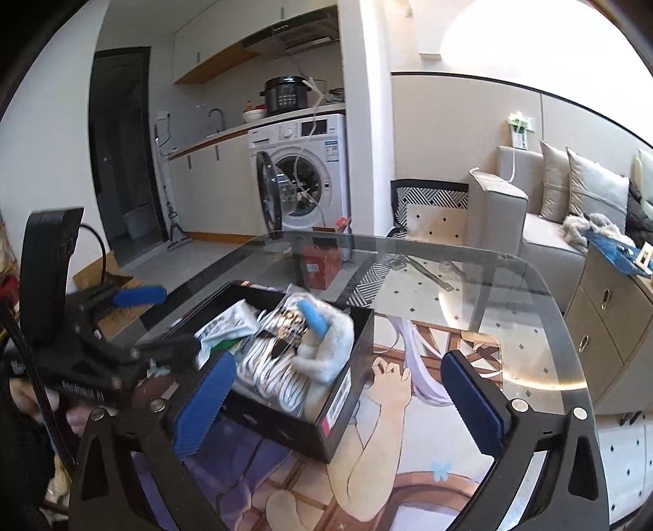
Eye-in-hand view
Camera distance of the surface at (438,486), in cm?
Roughly 13.3 centimeters
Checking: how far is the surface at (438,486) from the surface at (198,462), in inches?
Roughly 7.9 inches
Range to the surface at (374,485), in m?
Roughly 0.143 meters
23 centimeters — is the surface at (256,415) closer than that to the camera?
Yes
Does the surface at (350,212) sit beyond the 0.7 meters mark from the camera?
Yes
